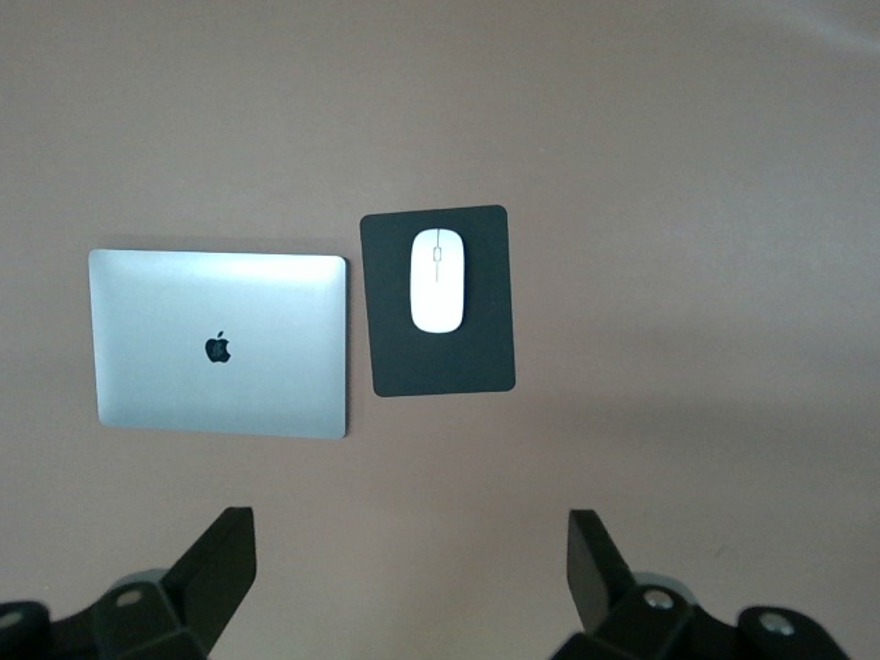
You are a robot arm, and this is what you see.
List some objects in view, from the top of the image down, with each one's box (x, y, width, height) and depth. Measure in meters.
- black mouse pad: [360, 206, 156, 191], 0.612 m
- white computer mouse: [410, 228, 55, 106], 0.581 m
- silver laptop: [89, 249, 257, 190], 0.617 m

